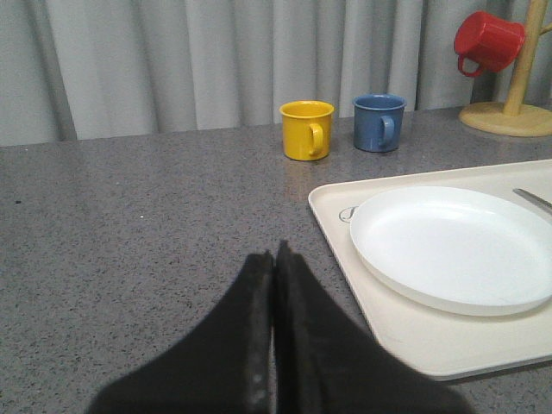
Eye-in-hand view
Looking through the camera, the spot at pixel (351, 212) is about 469 mm away.
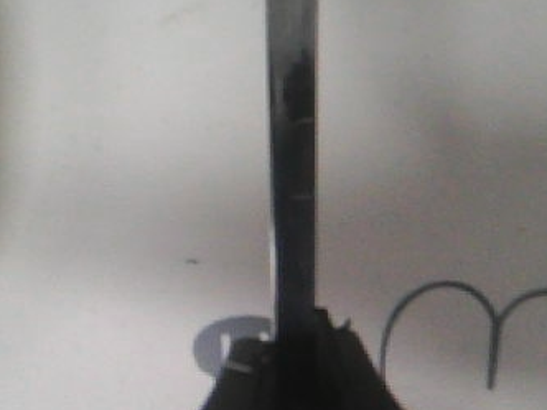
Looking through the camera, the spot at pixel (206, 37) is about 173 mm away.
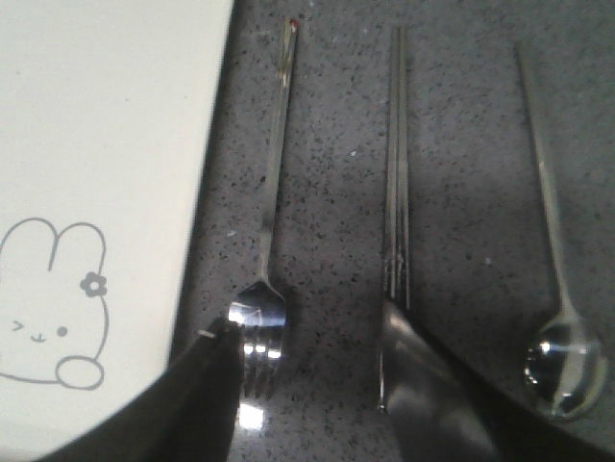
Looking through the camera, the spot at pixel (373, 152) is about 234 mm away.
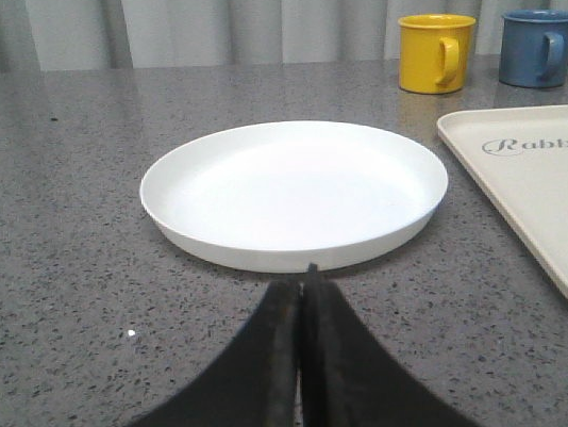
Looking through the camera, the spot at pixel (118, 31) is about 705 mm away.
